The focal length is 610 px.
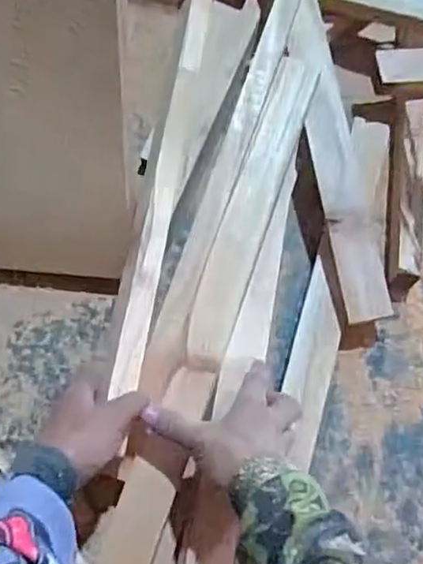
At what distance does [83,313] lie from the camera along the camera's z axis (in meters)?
0.68

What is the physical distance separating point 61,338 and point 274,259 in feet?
0.79

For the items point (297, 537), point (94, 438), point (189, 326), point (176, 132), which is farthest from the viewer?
point (176, 132)

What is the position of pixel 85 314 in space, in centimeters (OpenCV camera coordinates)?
(-13.7, 3.5, 67.4)

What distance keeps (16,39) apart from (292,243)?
362mm

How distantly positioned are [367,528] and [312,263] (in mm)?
276

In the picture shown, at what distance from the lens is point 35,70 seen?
53.4cm

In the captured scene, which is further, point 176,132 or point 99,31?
point 176,132

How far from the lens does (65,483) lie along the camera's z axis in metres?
0.45

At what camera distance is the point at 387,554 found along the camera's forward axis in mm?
593

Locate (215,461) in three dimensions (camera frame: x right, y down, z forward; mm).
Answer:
(4, 137, 475)

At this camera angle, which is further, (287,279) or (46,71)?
(287,279)

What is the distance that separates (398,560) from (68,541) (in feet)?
1.09

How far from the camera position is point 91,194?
0.60m

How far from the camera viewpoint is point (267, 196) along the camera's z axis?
627 millimetres

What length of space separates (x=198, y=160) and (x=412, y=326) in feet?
0.98

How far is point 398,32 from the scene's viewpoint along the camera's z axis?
2.651 feet

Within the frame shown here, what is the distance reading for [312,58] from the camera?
0.68 meters

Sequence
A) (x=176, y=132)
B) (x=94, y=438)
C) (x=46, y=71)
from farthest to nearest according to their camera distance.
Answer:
(x=176, y=132), (x=46, y=71), (x=94, y=438)

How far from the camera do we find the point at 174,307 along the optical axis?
59.0cm

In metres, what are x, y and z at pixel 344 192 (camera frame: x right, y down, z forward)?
(0.142, -0.095, 0.649)

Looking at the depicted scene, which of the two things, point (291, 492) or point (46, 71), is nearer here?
point (291, 492)

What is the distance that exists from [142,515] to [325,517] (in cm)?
19.7
